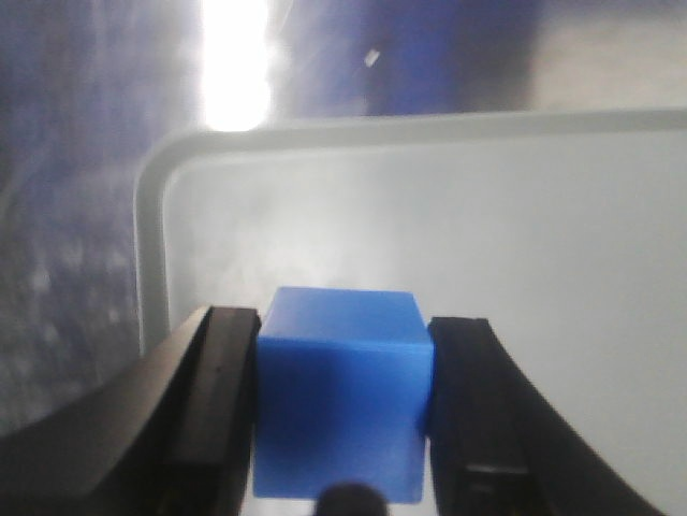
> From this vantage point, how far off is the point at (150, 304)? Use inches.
9.6 in
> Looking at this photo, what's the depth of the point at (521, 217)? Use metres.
0.283 m
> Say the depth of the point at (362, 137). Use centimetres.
26.8 cm
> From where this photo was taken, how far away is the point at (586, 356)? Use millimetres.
277 mm
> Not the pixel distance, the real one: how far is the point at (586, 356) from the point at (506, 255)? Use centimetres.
6.7 cm
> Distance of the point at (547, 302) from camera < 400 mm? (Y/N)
Y
